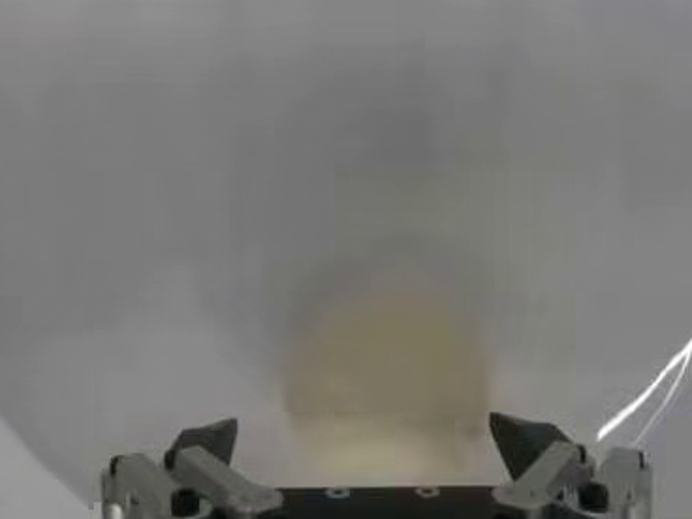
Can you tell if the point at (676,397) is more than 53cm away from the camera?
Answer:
No
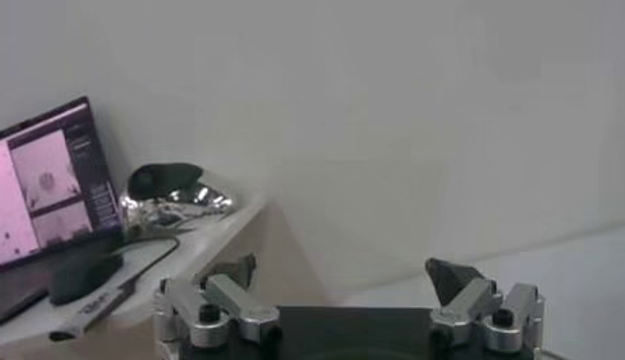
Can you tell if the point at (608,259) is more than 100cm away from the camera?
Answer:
No
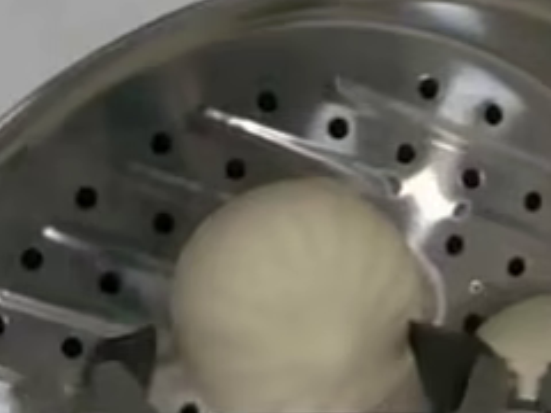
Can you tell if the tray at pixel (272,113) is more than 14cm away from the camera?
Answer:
Yes
